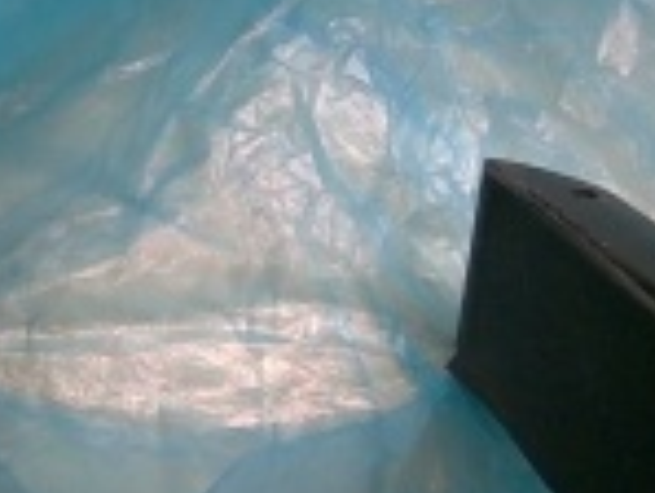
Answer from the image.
Q: Find the distance between the point at (340,160) and the camera. Tell me briefly.
A: It's about 5 inches away.
Q: Give the depth of the bag at (204,28) relative to the camera. Tell me briefly.
A: 5 inches or so.
Q: Report the point-to-point distance between the bag at (204,28) and the point at (208,481). Tell me briefly.
A: Just about 2 inches.
Q: Taking depth into account, what's the distance between the point at (340,160) and the point at (151,46)? Tell me briefly.
A: Roughly 1 inch in a straight line.
